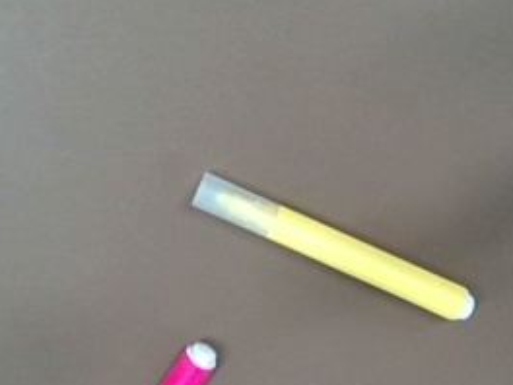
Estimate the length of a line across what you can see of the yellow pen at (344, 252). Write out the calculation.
Real size ≈ 13.2 cm
Edges: (199, 188), (472, 310)
Size in the image = √((472 - 199)² + (310 - 188)²) = 299 px
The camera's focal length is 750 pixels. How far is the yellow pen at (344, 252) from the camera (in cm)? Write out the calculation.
Depth = focal length · real size / size in the image = 750 · 13.2 / 299 = 33.1 cm
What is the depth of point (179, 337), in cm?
34.7
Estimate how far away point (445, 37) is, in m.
0.31
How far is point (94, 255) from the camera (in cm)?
33.5
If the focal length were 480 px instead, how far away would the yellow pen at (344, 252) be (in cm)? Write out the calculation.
Depth = focal length · real size / size in the image = 480 · 13.2 / 299 = 21.2 cm
